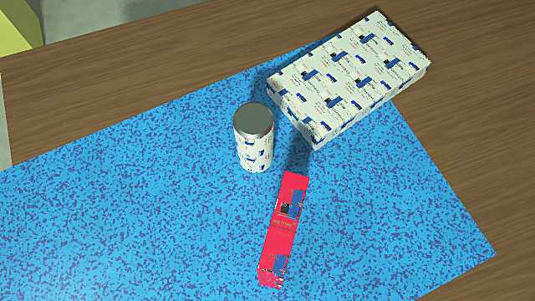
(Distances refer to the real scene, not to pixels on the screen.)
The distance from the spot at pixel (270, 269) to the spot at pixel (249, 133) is 0.17 m.
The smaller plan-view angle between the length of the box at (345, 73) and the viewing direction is 54°.
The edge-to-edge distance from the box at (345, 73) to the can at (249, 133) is 0.06 m.
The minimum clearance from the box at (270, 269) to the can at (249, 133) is 0.06 m.
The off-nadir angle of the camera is 23°.
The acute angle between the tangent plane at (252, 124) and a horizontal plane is 0°.
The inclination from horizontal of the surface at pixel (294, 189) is 0°.
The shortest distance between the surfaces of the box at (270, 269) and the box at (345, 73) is 0.10 m.
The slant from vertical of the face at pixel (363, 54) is 90°.
